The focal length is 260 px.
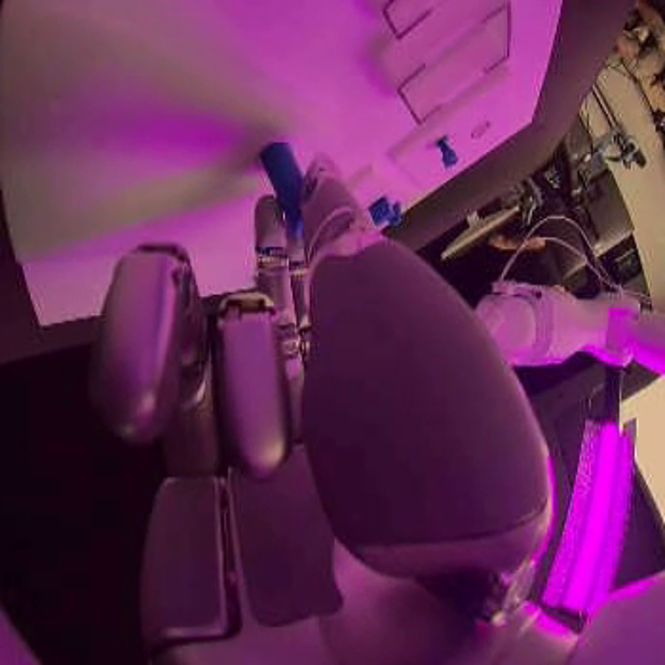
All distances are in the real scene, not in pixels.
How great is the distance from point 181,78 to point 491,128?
272 millimetres

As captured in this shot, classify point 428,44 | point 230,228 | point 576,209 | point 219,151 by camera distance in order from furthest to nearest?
point 576,209, point 230,228, point 219,151, point 428,44

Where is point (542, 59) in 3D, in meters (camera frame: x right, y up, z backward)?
(0.172, 0.175, -0.112)

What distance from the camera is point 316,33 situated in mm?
73

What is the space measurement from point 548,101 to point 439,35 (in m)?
0.256

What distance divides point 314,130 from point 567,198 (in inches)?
29.24

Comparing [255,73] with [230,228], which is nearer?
[255,73]

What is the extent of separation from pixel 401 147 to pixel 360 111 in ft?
0.209

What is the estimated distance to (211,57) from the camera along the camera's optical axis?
65mm

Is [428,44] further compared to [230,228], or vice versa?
[230,228]

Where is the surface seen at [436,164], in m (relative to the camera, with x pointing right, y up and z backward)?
(0.106, 0.137, -0.224)

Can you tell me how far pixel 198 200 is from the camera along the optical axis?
0.128 m

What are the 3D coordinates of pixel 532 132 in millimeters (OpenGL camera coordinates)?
(290, 225, -248)

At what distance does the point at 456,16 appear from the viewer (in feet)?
0.215

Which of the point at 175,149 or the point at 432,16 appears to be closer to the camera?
the point at 432,16

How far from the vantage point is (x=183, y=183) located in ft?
0.365

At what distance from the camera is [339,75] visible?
0.097m

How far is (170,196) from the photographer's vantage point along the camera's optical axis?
0.113 meters

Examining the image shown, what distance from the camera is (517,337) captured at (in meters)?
0.320

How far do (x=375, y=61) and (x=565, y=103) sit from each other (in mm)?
342

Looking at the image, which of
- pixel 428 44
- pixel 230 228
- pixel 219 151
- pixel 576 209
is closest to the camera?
pixel 428 44

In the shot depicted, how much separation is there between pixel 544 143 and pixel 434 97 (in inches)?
16.74

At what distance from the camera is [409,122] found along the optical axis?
0.152 meters
